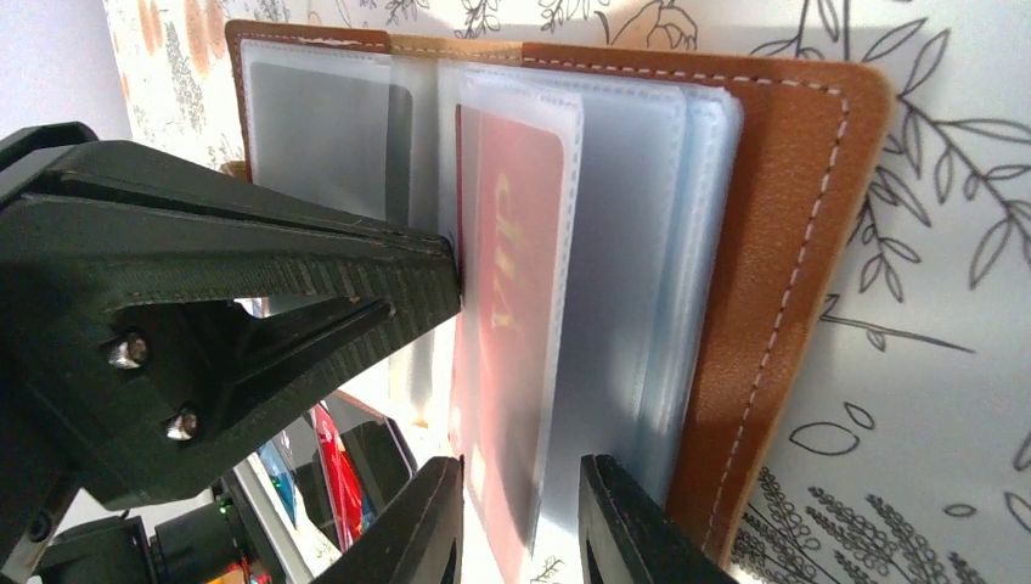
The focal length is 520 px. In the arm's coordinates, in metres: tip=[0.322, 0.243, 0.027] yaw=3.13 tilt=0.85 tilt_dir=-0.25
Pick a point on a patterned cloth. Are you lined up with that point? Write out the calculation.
Patterned cloth: at (893, 495)
Where the gripper would land if it went straight down: (535, 478)
Error right in the image ≈ 0.050 m
Error up in the image ≈ 0.015 m (measured parallel to the ground, though from here the point appears below the landing spot)
Image right, in the arm's axes = (cos(yaw), sin(yaw)) = (cos(3.13), sin(3.13)) = (-1.000, 0.012)
Image up, in the arm's axes = (-sin(yaw), cos(yaw)) = (-0.012, -1.000)
Move = error right × image right + error up × image up = 0.050 × (-1.000, 0.012) + 0.015 × (-0.012, -1.000) = (-0.050, -0.014) m
Goal = tip + move = (0.322, 0.243) + (-0.050, -0.014) = (0.272, 0.229) m
Length of the move = √((-0.050)² + (-0.014)²) = 0.052 m
Lined up (within 0.02 m)? 0.052 ≥ 0.02, so no
